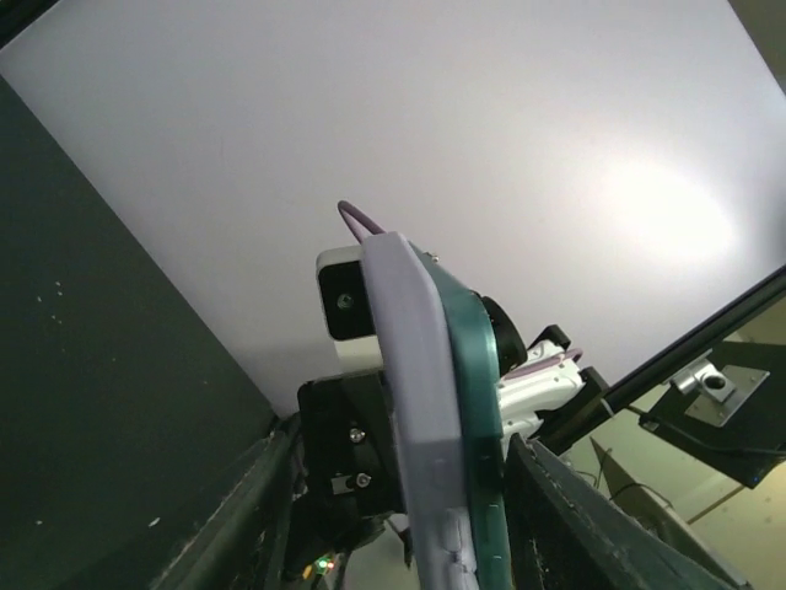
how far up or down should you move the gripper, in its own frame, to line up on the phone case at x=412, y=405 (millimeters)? 16 mm up
